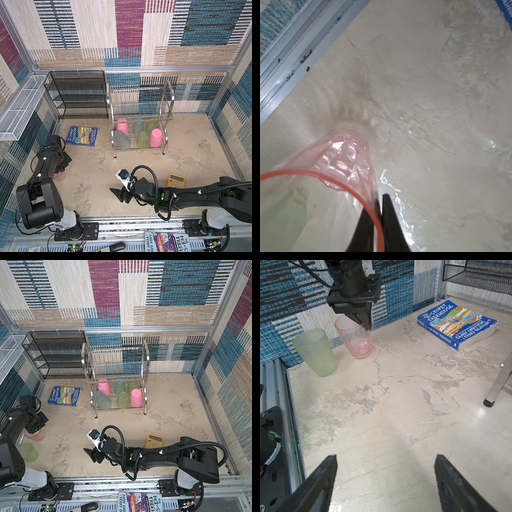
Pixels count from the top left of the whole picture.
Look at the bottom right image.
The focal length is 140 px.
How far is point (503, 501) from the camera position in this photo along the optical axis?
0.601ft

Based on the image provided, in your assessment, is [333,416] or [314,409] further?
[314,409]

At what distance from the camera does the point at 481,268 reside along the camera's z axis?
50.4 centimetres

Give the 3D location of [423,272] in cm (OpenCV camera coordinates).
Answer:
(15.4, -43.9, 57.9)

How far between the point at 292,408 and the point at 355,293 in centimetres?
27.7

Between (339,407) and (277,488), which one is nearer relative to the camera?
(277,488)

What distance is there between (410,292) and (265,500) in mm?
717

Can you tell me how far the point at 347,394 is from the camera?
333mm

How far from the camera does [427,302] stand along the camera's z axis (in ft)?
2.229

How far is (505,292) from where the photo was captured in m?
0.380

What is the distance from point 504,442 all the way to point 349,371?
349 millimetres

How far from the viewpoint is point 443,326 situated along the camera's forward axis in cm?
42.3

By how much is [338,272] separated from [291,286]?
0.874ft

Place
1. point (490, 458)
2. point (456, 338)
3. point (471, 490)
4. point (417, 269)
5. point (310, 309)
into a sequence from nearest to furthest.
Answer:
point (471, 490) → point (490, 458) → point (456, 338) → point (310, 309) → point (417, 269)

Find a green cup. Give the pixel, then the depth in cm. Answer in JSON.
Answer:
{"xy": [315, 352], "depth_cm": 32.0}

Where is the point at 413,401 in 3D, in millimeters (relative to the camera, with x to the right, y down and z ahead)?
(59, 30, 297)

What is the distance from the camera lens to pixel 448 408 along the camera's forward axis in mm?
277

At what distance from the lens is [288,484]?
223 mm
